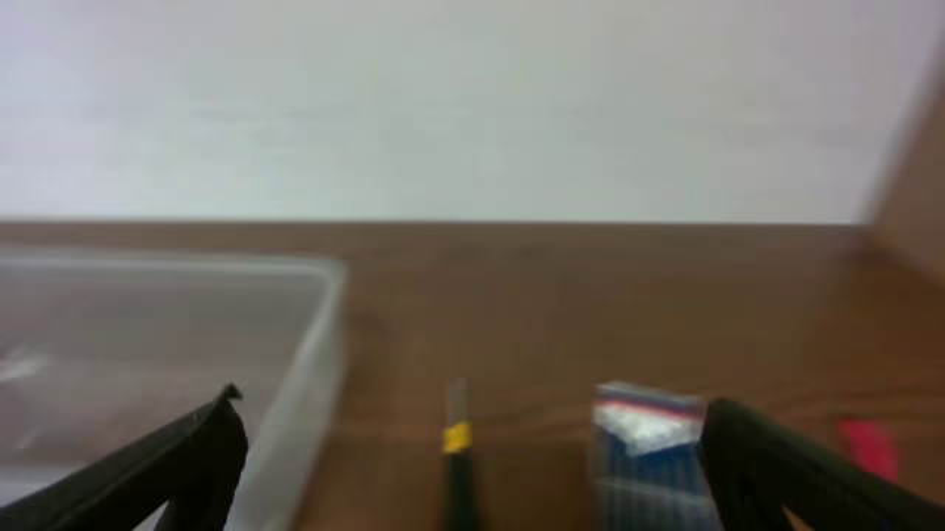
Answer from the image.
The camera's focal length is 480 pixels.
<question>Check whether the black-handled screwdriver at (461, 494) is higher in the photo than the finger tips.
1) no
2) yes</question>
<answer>1</answer>
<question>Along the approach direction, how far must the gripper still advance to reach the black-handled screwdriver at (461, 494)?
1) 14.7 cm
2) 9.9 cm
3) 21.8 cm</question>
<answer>1</answer>
